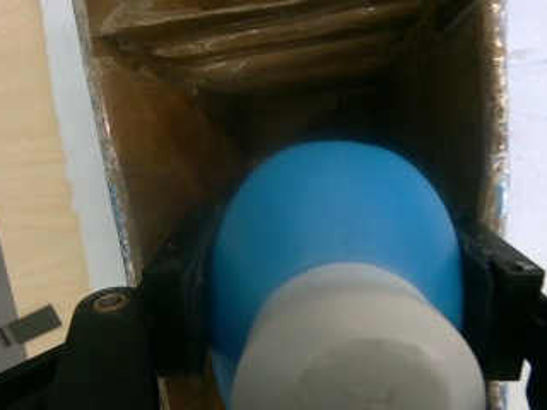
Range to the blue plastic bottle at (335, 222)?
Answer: 7.4 cm.
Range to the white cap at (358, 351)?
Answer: 5.0 cm.
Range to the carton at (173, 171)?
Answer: 13.5 cm.
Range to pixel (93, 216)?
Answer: 29.2 cm.
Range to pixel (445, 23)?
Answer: 10.6 cm.
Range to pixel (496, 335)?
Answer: 7.2 cm.
